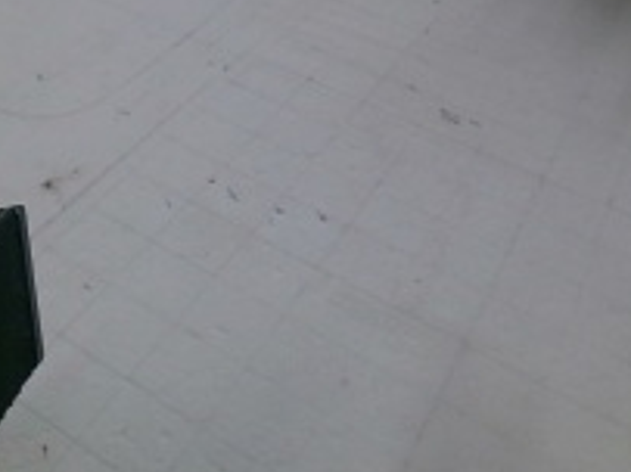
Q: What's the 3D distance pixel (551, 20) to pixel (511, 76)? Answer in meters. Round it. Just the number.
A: 0.06
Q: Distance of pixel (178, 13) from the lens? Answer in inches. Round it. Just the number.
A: 11
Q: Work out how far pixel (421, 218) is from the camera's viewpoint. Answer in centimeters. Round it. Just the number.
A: 22
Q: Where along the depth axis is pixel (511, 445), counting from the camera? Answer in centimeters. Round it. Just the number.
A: 18
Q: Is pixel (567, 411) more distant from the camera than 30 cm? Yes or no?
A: No
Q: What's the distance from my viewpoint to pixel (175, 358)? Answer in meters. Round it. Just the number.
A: 0.18
